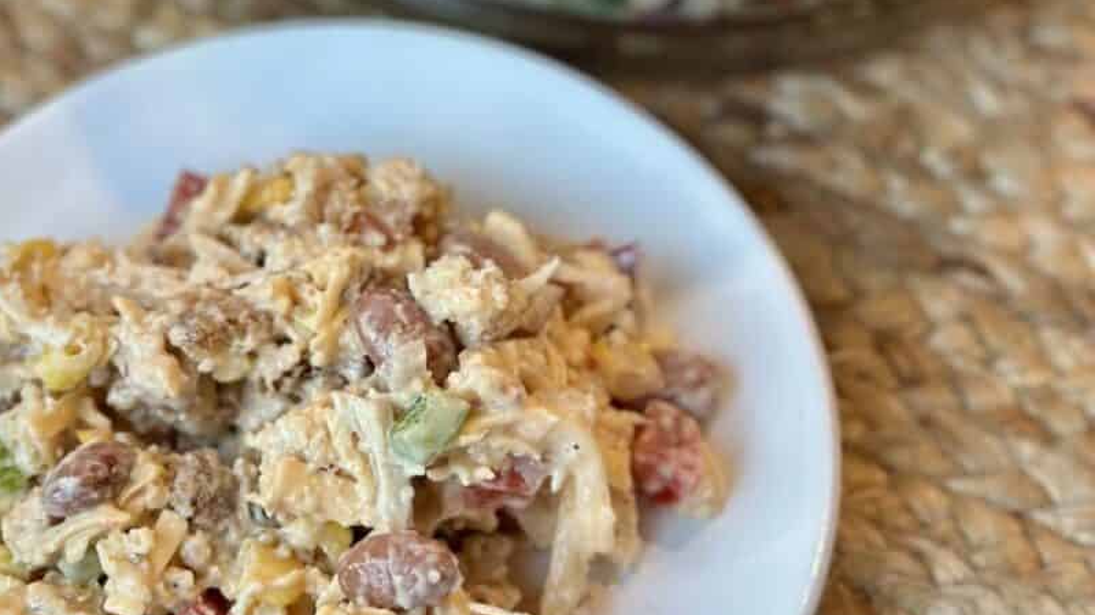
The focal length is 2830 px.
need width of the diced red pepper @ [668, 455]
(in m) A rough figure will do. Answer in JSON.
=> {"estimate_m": 0.01}
